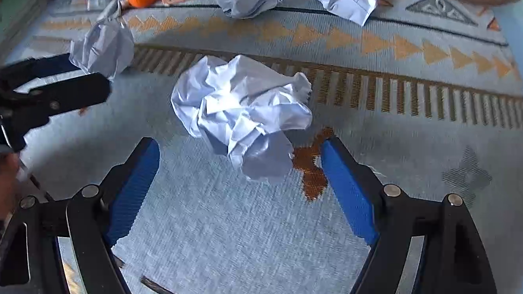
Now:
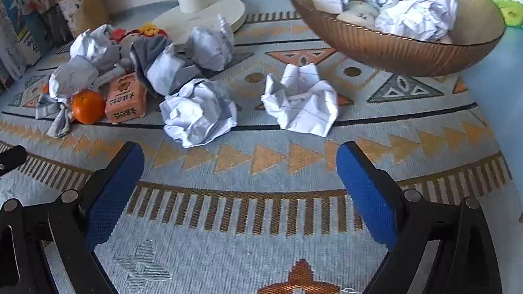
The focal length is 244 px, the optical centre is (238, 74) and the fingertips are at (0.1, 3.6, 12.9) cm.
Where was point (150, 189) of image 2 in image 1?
[194, 54]
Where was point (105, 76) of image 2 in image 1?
out of view
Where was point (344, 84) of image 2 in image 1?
out of view
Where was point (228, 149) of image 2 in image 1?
[272, 24]
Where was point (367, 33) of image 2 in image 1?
out of view
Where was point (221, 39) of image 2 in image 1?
out of view
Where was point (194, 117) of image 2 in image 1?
out of view
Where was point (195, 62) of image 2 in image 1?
out of view
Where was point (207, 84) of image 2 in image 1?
out of view
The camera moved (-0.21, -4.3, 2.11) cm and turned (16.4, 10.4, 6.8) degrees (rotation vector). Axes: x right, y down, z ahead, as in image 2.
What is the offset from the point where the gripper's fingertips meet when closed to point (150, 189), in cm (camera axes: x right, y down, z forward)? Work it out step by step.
Match in image 1: (194, 54)
Lens distortion: too large to triangulate
Estimated depth ≈ 16.3 cm
Right of the camera ≈ -6.8 cm
Down from the camera ≈ 8.8 cm
Offset = (right, down, depth) − fingertips = (-6.8, 8.8, 16.3) − (0.1, 3.6, 12.9) = (-6.9, 5.2, 3.4) cm
Would the fingertips close on that exact spot? no
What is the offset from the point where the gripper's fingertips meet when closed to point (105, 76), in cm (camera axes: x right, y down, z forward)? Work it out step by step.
Match in image 1: out of view, so can't triangulate
Estimated depth ≈ 27.0 cm
Right of the camera ≈ -16.6 cm
Down from the camera ≈ 0.2 cm
Offset = (right, down, depth) − fingertips = (-16.6, 0.2, 27.0) − (0.1, 3.6, 12.9) = (-16.7, -3.4, 14.1) cm
Would the fingertips close on that exact spot? no
